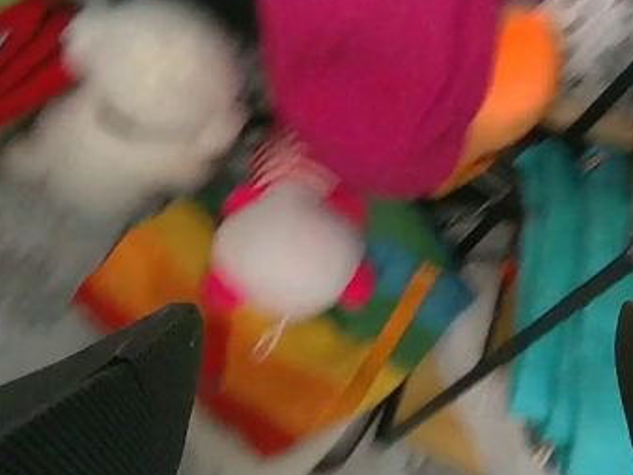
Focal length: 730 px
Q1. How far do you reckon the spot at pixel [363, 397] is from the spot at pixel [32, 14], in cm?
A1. 42.0 centimetres.

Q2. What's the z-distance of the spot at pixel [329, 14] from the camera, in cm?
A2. 42.4 centimetres.

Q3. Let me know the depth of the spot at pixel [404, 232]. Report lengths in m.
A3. 0.677 metres.

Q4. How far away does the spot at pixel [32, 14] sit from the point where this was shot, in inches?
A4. 24.4 inches.

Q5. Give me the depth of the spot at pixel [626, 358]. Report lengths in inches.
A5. 5.3 inches.

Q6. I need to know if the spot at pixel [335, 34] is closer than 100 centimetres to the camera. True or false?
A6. True.

